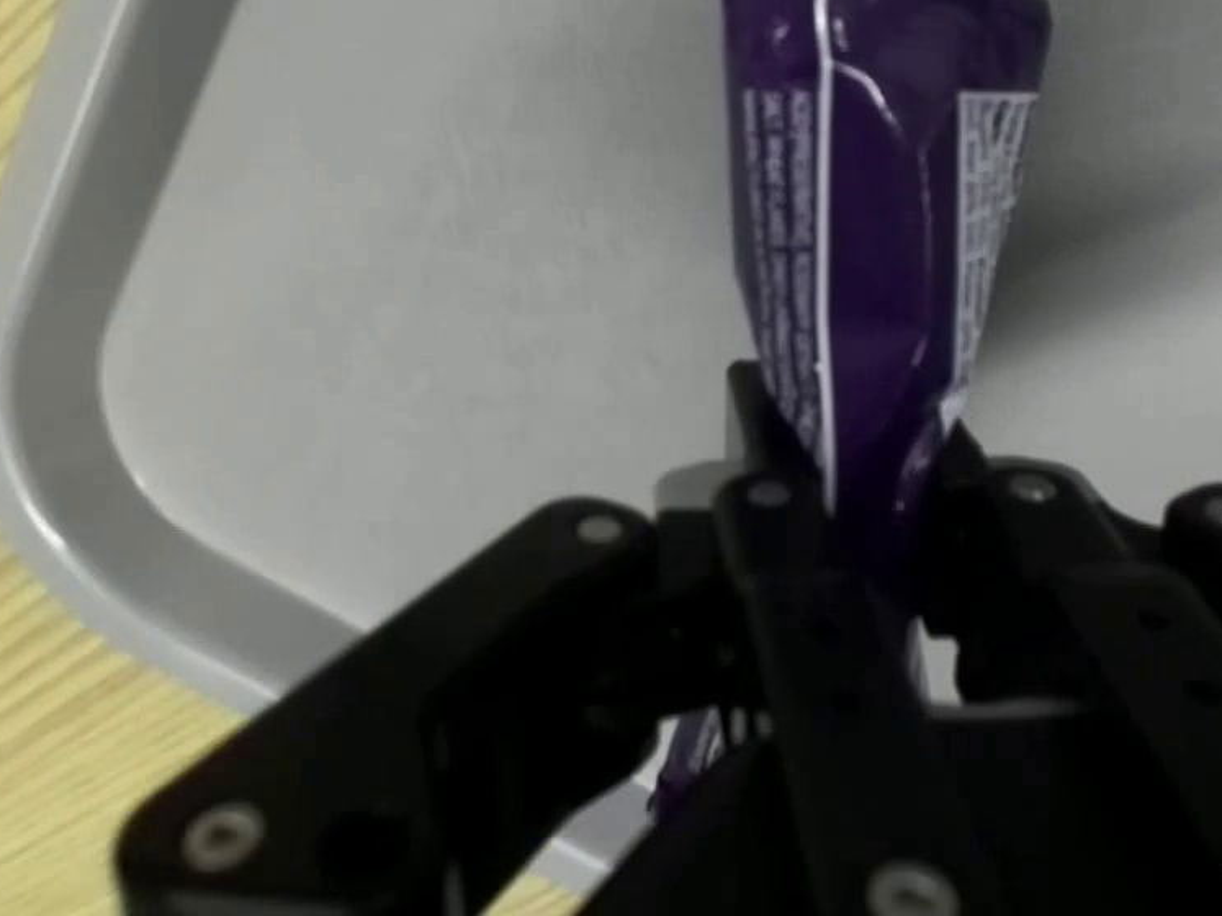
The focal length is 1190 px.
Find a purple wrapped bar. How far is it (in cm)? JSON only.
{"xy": [887, 162], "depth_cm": 12.3}
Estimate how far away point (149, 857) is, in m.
0.080
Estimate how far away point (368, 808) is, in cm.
8.3
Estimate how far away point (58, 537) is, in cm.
22.8
